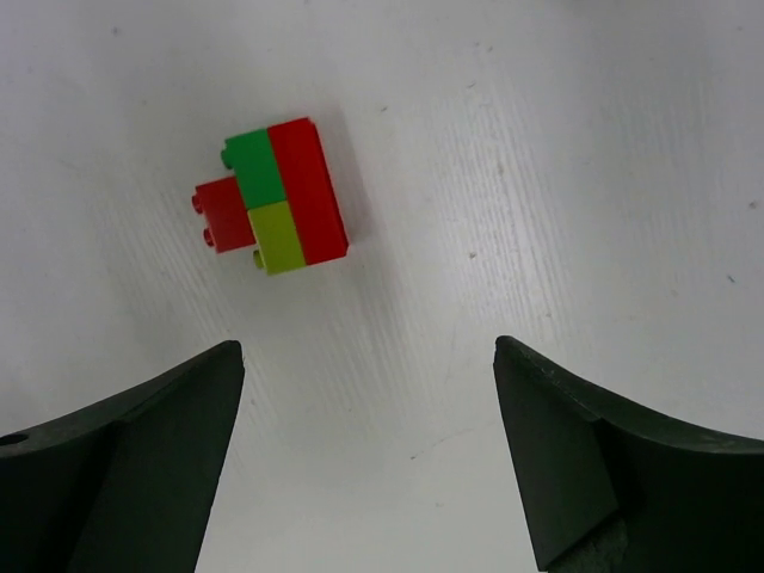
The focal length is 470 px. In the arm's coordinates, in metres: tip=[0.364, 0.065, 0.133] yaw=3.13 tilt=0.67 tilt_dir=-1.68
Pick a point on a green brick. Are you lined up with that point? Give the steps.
Green brick: pixel (247, 154)
Where the gripper would land if lowered straight down: (361, 283)
Gap right in the image ≈ -0.049 m
Gap up in the image ≈ 0.066 m
Image right, in the arm's axes = (cos(yaw), sin(yaw)) = (cos(3.13), sin(3.13)) = (-1.000, 0.012)
Image up, in the arm's axes = (-sin(yaw), cos(yaw)) = (-0.012, -1.000)
Move = gap right × image right + gap up × image up = -0.049 × (-1.000, 0.012) + 0.066 × (-0.012, -1.000) = (0.048, -0.067) m
Goal = tip + move = (0.364, 0.065) + (0.048, -0.067) = (0.412, -0.002) m
Length of the move = √(0.048² + (-0.067)²) = 0.082 m
Lined up (within 0.02 m)? 0.082 ≥ 0.02, so no
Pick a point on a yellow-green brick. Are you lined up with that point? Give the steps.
Yellow-green brick: pixel (271, 221)
Where the gripper would land if lowered straight down: (361, 283)
Gap right in the image ≈ -0.040 m
Gap up in the image ≈ 0.037 m
Image right, in the arm's axes = (cos(yaw), sin(yaw)) = (cos(3.13), sin(3.13)) = (-1.000, 0.012)
Image up, in the arm's axes = (-sin(yaw), cos(yaw)) = (-0.012, -1.000)
Move = gap right × image right + gap up × image up = -0.040 × (-1.000, 0.012) + 0.037 × (-0.012, -1.000) = (0.040, -0.037) m
Goal = tip + move = (0.364, 0.065) + (0.040, -0.037) = (0.404, 0.028) m
Length of the move = √(0.040² + (-0.037)²) = 0.054 m
Lined up (within 0.02 m)? 0.054 ≥ 0.02, so no
